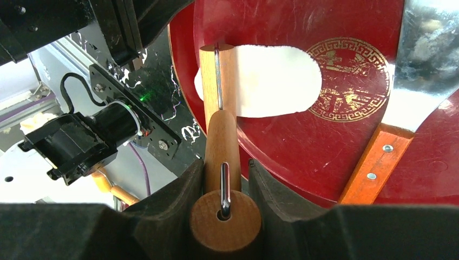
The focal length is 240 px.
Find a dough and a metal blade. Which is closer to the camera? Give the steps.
Dough: pixel (279, 80), depth ≈ 20.3 cm
Metal blade: pixel (426, 79), depth ≈ 14.7 cm
Depths: 14.7 < 20.3
Closer: metal blade
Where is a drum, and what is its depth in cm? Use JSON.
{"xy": [308, 144], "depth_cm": 23.3}
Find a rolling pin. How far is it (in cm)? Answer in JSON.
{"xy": [225, 216], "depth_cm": 9.1}
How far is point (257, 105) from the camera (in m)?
0.230
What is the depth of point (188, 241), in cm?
8.9
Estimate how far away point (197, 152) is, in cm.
36.4
